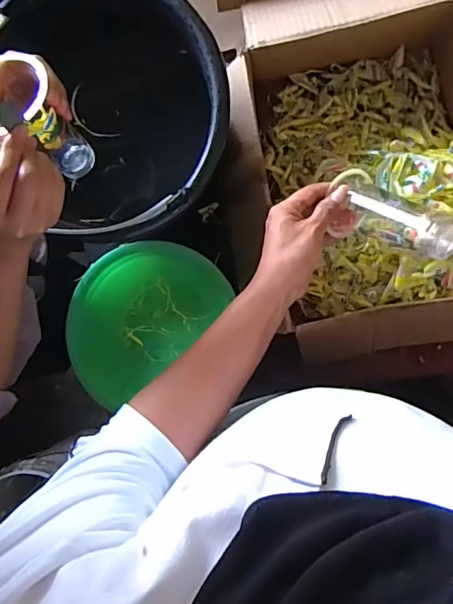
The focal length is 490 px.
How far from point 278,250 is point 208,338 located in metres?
0.105

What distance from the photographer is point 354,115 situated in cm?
64.5

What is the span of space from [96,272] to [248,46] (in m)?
0.337

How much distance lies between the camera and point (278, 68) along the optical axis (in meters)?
0.645

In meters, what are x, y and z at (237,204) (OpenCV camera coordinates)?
(0.013, -0.130, 0.635)

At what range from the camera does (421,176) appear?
58.5 centimetres

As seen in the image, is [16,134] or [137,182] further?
[137,182]

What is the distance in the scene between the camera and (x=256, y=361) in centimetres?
47.0

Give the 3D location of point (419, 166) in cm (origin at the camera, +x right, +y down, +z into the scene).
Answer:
(22.6, -16.2, 58.6)

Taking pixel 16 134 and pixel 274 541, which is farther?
pixel 16 134

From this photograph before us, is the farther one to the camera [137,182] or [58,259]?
[58,259]

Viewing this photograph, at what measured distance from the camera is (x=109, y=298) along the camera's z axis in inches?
25.69

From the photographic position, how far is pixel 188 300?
67.4 centimetres

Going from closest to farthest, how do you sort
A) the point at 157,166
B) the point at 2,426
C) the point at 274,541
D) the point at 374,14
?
1. the point at 274,541
2. the point at 374,14
3. the point at 157,166
4. the point at 2,426

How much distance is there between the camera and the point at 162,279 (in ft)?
2.196

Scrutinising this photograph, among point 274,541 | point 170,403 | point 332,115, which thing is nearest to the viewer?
point 274,541

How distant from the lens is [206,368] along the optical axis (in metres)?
0.456

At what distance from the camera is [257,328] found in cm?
45.6

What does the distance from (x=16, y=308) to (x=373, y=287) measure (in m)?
0.436

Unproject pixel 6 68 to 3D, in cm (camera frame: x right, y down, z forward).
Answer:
(-18.7, -19.8, 39.0)

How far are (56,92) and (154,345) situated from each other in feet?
1.231

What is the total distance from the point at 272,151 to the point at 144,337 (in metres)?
0.311

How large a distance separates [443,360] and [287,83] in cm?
42.7
